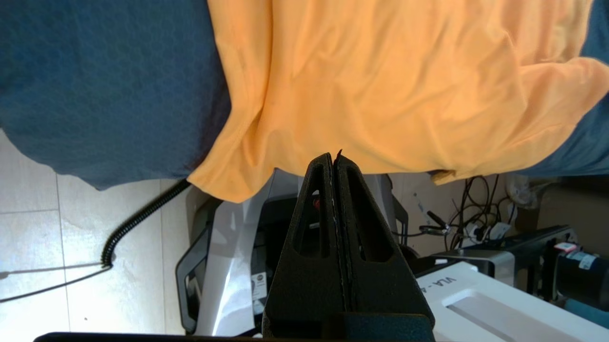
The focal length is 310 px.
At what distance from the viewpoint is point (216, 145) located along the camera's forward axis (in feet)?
0.731

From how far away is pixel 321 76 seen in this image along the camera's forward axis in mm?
249

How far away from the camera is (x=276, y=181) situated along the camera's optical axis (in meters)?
0.615

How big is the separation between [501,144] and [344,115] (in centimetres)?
26.3

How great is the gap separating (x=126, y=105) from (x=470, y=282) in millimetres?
435

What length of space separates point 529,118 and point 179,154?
0.434 metres

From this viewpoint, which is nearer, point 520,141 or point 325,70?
point 325,70

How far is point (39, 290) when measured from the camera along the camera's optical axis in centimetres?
68.0

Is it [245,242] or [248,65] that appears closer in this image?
[248,65]

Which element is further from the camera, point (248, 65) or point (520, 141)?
point (520, 141)

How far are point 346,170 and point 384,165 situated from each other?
252mm

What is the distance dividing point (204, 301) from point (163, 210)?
271 mm

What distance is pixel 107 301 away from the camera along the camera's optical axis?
749 mm

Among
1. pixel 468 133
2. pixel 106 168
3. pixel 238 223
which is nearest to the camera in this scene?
pixel 106 168

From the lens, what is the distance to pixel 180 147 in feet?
0.800

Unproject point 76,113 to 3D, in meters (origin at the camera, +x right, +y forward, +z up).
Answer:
(-0.146, 0.200, 0.039)

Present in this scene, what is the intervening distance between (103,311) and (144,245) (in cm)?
18.5

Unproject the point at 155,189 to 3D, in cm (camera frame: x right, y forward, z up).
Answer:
(-35.7, 74.7, -3.7)

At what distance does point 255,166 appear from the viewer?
0.825 ft

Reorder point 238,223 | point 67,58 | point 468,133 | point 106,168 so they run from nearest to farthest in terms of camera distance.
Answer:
point 67,58 < point 106,168 < point 468,133 < point 238,223

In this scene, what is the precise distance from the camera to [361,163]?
33.1 centimetres

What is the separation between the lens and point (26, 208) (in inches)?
25.34

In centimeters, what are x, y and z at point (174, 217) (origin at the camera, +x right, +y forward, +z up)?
(-32.4, 78.0, -10.8)
